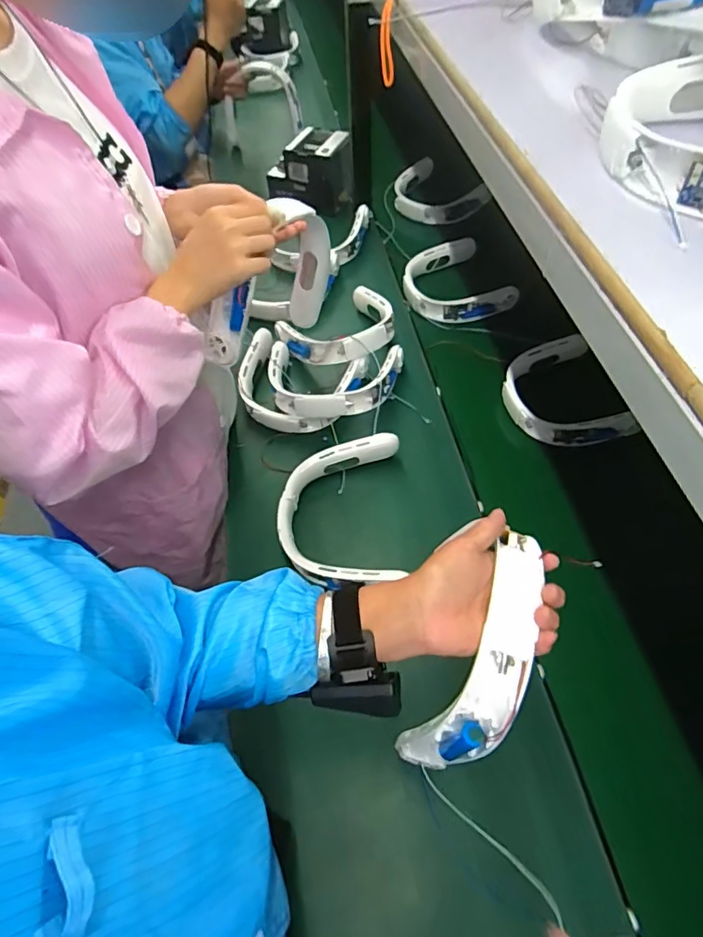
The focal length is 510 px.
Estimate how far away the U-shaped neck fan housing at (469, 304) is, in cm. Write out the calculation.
Opposite edges: (403, 291), (519, 291)
Physical span ≈ 25.3 cm
Span in the image = 519 - 403 = 116 px
Distance = focal length · physical span / span in the image = 510 · 25.3 / 116 = 111.2 cm
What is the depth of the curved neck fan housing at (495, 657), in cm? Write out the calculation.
Opposite edges: (533, 538), (415, 766)
Physical span ≈ 21.6 cm
Span in the image = √((533 - 415)² + (766 - 538)²) = 257 px
Distance = focal length · physical span / span in the image = 510 · 21.6 / 257 = 42.9 cm
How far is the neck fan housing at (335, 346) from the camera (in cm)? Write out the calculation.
Opposite edges: (289, 352), (392, 307)
Physical span ≈ 22.0 cm
Span in the image = √((392 - 289)² + (352 - 307)²) = 112 px
Distance = focal length · physical span / span in the image = 510 · 22.0 / 112 = 100.2 cm
